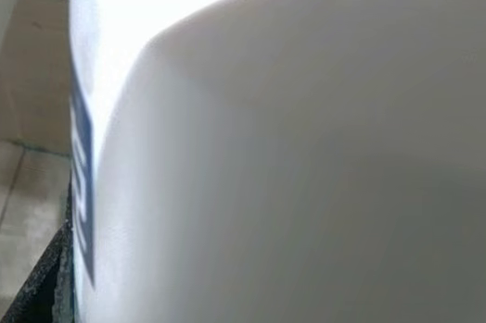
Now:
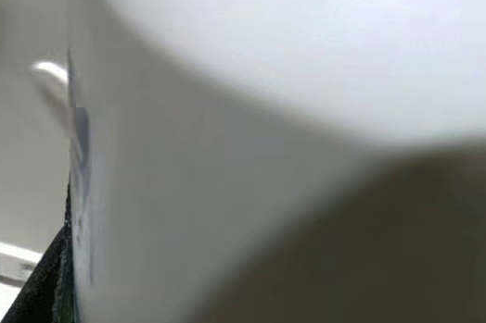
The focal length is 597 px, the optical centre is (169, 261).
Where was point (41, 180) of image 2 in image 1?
out of view
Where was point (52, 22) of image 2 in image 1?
out of view
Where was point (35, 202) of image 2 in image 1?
out of view
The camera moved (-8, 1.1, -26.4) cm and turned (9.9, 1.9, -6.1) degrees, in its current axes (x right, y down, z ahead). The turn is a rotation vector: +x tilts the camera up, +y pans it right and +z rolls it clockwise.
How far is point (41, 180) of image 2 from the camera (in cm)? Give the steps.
Match in image 1: out of view, so can't triangulate
Depth by eye ~ 36.7 cm
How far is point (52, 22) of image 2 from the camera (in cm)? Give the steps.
Match in image 1: out of view, so can't triangulate
Depth by eye ~ 28.7 cm
